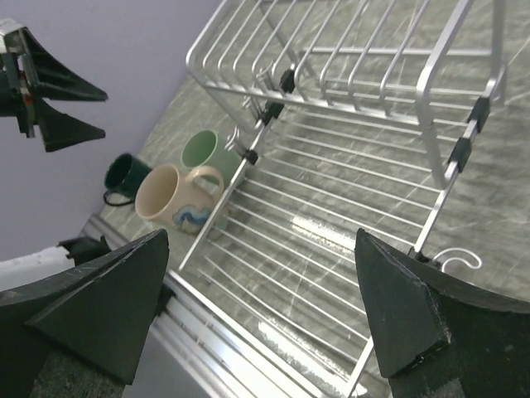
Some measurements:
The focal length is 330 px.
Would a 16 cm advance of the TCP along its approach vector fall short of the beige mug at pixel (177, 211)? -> Yes.
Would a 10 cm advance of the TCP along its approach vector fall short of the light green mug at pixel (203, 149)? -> Yes.
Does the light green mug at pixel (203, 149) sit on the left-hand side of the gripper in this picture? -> Yes.
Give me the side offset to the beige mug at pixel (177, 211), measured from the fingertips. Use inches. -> Left 5.4 in.
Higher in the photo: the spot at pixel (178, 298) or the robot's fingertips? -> The robot's fingertips.
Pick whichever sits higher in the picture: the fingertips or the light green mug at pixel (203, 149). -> The light green mug at pixel (203, 149).
